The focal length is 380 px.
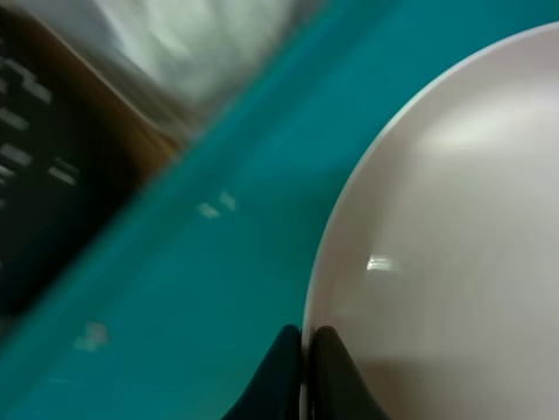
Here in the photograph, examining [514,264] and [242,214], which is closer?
[514,264]

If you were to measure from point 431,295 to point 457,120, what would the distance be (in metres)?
0.050

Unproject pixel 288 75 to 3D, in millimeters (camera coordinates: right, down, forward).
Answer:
(4, -53, 148)

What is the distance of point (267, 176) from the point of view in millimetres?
155

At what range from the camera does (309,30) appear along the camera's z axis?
0.473 ft

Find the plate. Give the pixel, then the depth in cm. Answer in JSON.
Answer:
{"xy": [521, 210], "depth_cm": 9.9}

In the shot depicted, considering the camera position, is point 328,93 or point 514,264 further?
point 328,93

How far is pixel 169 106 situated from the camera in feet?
0.521

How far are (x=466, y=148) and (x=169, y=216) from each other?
0.113 metres

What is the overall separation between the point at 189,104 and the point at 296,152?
0.153 ft

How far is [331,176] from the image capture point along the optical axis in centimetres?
14.8

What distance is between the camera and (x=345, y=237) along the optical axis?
0.097m

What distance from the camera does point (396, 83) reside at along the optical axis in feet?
0.480

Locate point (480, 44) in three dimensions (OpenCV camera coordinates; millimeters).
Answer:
(78, -64, 140)

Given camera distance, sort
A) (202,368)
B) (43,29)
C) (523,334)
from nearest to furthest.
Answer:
(523,334), (202,368), (43,29)

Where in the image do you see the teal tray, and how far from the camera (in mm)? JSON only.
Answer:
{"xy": [205, 305], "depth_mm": 155}

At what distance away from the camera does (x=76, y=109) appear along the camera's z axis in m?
0.183

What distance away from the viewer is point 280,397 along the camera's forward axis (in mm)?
61

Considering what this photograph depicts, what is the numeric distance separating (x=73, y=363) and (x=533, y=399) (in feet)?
0.559
